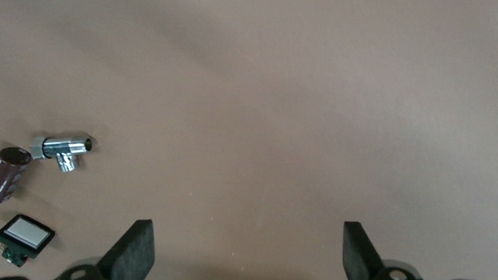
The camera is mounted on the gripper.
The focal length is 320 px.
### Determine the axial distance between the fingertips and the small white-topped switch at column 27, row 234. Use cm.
Approx. 20.8 centimeters.

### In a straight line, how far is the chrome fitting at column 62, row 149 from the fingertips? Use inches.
About 11.2 inches.

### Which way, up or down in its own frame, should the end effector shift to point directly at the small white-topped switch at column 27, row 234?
The gripper should go down.

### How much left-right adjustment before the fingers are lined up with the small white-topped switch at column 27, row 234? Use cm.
27.7 centimeters to the left, approximately.

